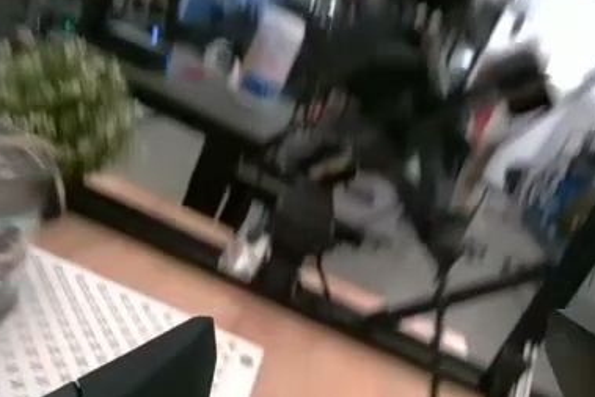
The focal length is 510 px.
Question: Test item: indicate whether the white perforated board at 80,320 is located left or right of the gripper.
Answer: Left.

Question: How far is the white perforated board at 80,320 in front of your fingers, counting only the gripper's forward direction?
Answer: 0.176 meters.

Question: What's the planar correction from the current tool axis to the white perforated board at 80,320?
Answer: Left by 0.163 meters, down by 0.095 meters.

